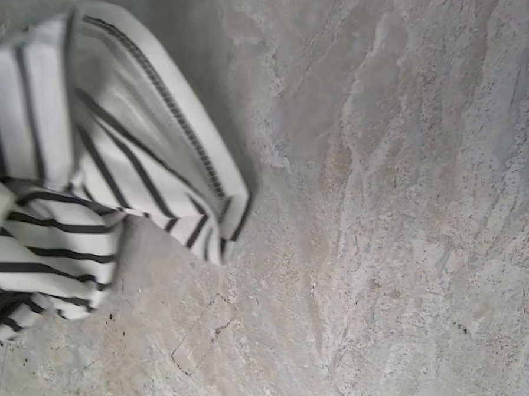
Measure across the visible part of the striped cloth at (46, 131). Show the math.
Real size ≈ 13.2 cm
Opposite edges: (0, 40), (115, 268)
Size in the image = √((115 - 0)² + (268 - 40)²) = 255 px
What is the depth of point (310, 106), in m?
0.255
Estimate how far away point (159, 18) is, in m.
0.287
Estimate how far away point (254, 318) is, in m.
0.257
